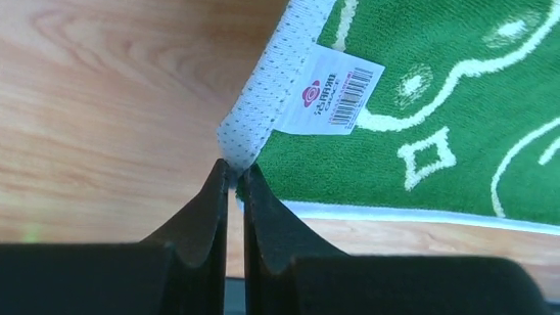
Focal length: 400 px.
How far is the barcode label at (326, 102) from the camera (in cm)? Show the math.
Physical size ≈ 3.6 cm
Edge pixels: (311, 134), (350, 55)
Size in the image = √((350 − 311)² + (134 − 55)²) = 88 px
Depth = focal length × physical size / size in the image = 400 × 3.6 / 88 = 16.4 cm
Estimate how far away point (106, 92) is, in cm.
15.8
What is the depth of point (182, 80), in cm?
16.1
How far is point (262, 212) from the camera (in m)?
0.095
